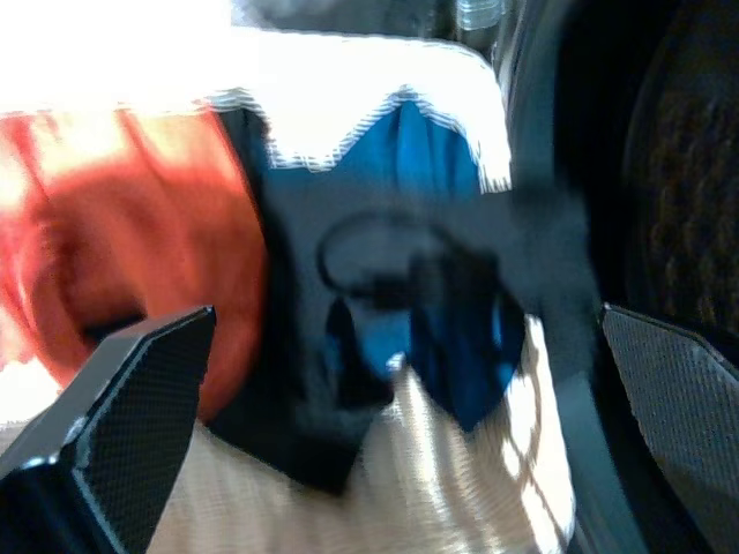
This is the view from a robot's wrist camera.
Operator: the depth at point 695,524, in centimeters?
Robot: 7.5 cm
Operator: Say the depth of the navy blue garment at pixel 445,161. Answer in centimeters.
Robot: 25.8 cm
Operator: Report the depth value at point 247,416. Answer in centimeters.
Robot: 26.2 cm
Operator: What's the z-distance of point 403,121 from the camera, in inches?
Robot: 10.5 in
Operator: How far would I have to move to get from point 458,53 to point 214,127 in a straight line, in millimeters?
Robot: 151 mm
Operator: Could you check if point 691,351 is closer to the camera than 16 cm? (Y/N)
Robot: Y
